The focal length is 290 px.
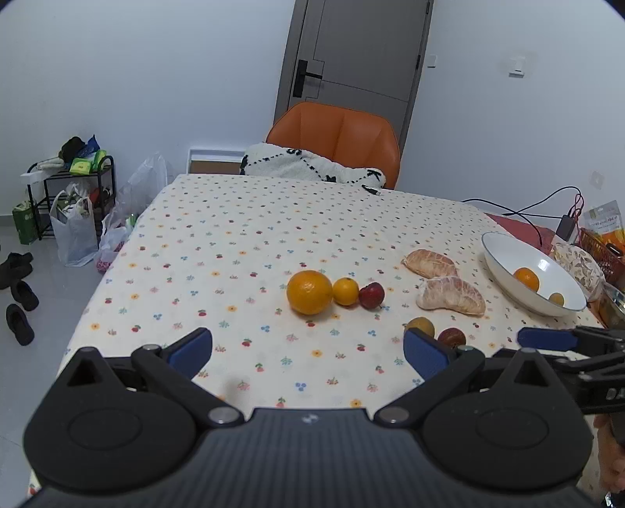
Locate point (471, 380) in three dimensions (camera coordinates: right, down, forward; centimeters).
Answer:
(5.0, 3.6, 7.4)

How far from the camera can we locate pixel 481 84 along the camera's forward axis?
107.0cm

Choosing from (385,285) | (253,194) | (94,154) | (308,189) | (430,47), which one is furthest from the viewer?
(430,47)

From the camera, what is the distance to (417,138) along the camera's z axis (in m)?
1.666

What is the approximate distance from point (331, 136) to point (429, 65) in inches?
44.77

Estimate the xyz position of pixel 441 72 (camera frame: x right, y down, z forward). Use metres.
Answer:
(0.791, -1.131, 1.345)

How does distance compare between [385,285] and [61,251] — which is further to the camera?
[61,251]

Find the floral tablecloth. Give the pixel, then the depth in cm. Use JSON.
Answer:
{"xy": [242, 235], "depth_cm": 34.5}

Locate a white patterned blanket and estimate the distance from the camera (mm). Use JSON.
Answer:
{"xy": [309, 168], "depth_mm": 907}

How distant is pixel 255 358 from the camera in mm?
198

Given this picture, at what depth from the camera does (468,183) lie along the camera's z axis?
126.6 centimetres

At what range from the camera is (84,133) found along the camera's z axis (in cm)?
128.8

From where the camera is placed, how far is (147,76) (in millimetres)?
1238

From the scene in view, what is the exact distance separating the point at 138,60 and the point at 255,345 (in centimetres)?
182.5

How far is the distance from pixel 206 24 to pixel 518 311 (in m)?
1.859

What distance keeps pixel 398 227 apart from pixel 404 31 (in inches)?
69.20

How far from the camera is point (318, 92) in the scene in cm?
153.3

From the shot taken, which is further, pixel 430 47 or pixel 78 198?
pixel 430 47

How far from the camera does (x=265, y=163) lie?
2.914 ft
